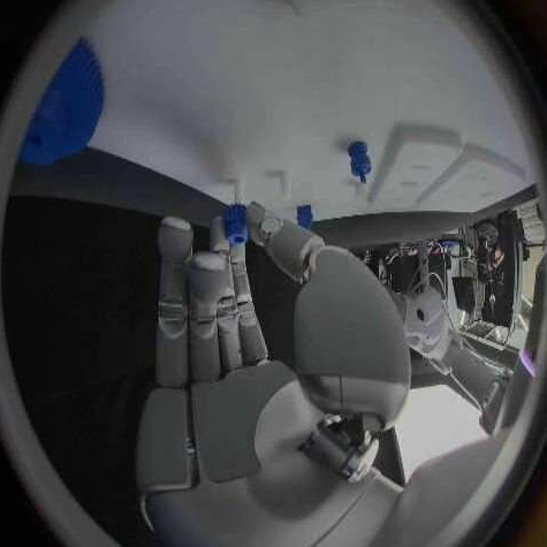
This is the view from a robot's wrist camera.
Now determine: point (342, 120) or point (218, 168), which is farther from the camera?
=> point (218, 168)
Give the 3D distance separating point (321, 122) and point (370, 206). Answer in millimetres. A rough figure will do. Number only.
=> 156
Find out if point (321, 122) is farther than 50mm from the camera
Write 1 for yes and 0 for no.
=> 1
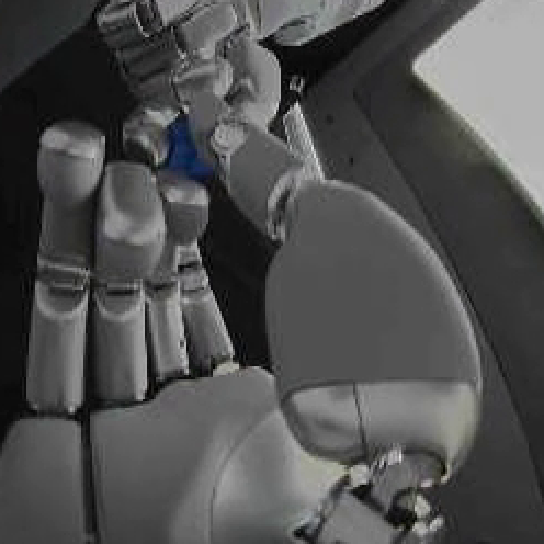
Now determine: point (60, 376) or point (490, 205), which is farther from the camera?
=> point (490, 205)
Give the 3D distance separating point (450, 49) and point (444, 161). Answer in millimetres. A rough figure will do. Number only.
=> 761
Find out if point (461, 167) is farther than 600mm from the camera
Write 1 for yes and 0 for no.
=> 1
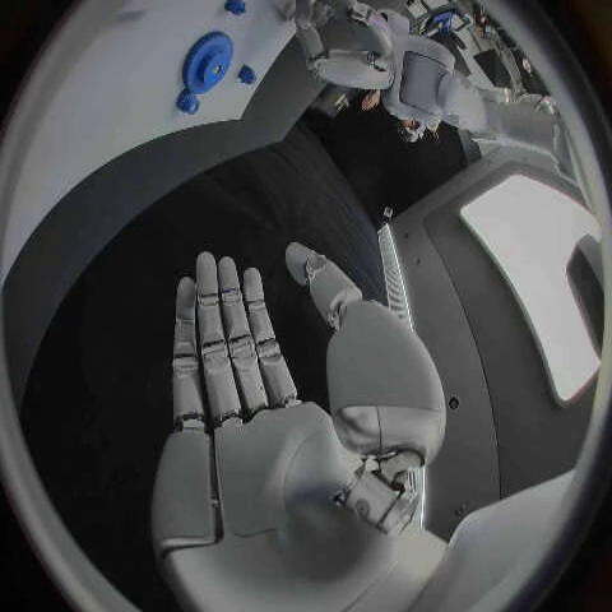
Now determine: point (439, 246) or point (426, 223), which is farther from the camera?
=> point (426, 223)
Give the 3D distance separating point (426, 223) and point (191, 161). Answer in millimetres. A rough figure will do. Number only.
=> 2634
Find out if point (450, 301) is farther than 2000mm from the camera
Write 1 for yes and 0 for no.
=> 0
